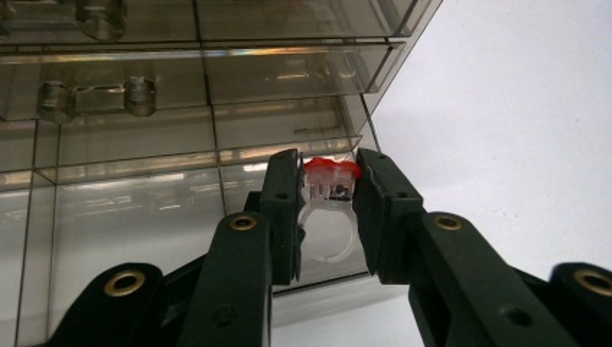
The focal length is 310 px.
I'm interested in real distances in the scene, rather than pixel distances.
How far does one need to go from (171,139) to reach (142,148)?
0.56 inches

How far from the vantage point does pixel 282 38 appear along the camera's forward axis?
10.6 centimetres

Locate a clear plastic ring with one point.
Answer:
(328, 217)

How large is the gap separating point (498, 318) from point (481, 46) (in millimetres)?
253

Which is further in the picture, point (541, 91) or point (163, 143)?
point (541, 91)

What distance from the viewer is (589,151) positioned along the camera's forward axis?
216 millimetres

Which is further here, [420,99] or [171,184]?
[420,99]

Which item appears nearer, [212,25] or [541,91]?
[212,25]

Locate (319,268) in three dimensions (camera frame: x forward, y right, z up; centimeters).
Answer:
(14.7, 0.6, -4.4)

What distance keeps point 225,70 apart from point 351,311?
0.116 m

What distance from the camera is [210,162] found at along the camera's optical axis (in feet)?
0.521

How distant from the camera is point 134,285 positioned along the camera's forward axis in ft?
0.184

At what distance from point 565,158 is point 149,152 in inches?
10.15

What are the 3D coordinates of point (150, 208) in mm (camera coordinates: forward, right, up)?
(144, -72, -16)

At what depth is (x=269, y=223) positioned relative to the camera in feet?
0.237

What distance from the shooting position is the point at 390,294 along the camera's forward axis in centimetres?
14.9

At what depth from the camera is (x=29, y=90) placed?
10.0cm

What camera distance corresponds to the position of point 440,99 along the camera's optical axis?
0.210 meters
